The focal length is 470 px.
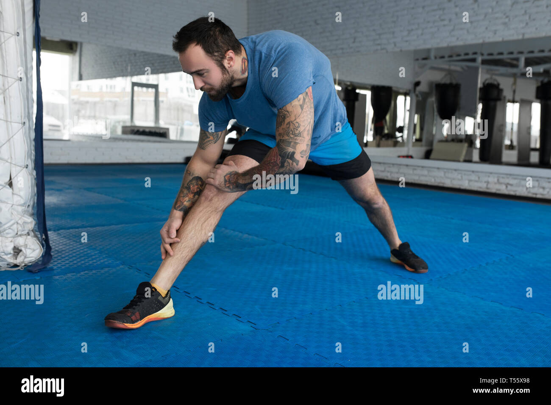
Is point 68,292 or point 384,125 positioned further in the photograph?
point 384,125

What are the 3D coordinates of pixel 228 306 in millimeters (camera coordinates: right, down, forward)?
(-217, 482, 2184)

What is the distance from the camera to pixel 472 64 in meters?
6.62

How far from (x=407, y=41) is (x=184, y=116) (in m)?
4.92

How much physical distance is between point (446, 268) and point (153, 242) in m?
1.94

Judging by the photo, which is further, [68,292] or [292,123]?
[68,292]

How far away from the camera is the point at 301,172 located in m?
8.93

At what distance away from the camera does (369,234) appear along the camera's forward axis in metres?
3.76

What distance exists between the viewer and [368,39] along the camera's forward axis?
7.92m

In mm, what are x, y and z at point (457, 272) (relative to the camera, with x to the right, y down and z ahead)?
(1087, 419, 2814)

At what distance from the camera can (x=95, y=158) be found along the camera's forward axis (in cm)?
914

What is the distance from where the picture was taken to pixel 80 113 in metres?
8.79

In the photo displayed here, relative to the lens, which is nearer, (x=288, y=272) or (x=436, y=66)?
(x=288, y=272)

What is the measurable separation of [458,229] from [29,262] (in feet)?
10.9

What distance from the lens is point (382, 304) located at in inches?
89.1

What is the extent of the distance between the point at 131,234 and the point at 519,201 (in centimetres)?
490

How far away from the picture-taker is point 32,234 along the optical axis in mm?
2693

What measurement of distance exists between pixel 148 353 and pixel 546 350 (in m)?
1.51

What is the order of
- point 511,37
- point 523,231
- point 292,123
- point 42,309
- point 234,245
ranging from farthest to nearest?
point 511,37
point 523,231
point 234,245
point 42,309
point 292,123

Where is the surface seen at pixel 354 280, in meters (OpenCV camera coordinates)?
(0.44, 0.43, 2.62)

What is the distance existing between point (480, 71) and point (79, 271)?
5.98 meters

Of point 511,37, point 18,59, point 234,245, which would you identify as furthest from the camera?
point 511,37

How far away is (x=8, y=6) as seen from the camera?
250cm
